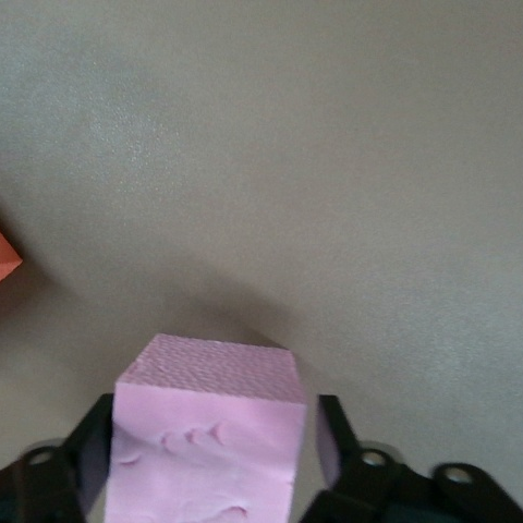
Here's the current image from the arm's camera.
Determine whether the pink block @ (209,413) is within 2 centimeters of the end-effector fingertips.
Nope.
